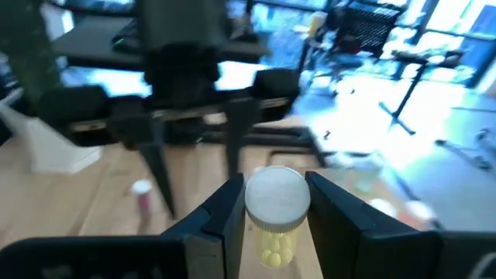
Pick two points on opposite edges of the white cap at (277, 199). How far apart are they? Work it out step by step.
Physical span ≈ 2.4 cm
Edge pixels: (277, 167), (277, 232)
Span in the image = 232 - 167 = 65 px
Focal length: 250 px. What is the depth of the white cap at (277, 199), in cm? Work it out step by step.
Depth = focal length × physical span / span in the image = 250 × 2.4 / 65 = 9.2 cm
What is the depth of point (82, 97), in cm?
17.7
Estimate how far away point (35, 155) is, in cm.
45.9
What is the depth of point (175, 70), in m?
0.184
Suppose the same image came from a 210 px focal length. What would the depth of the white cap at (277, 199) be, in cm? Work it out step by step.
Depth = focal length × physical span / span in the image = 210 × 2.4 / 65 = 7.8 cm
